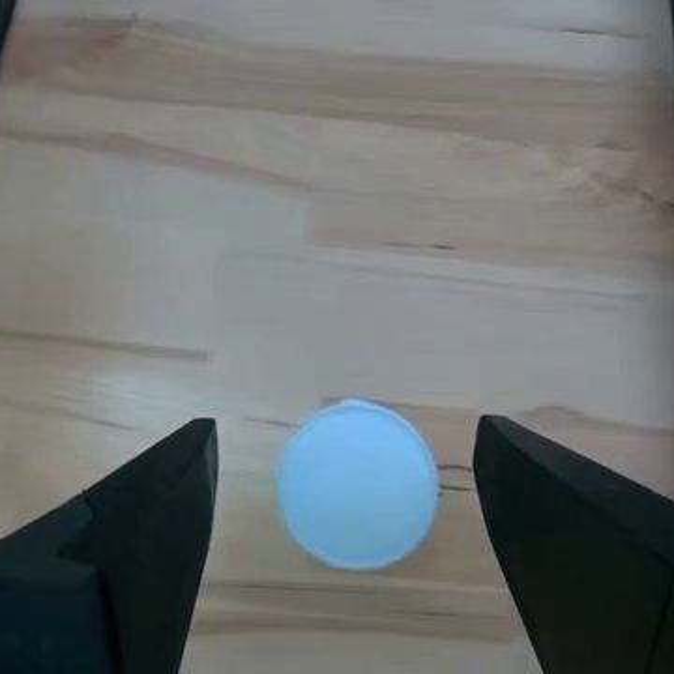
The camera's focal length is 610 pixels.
width of the white cap in scene - 0.026 m
distance from camera to the white cap - 0.097 m
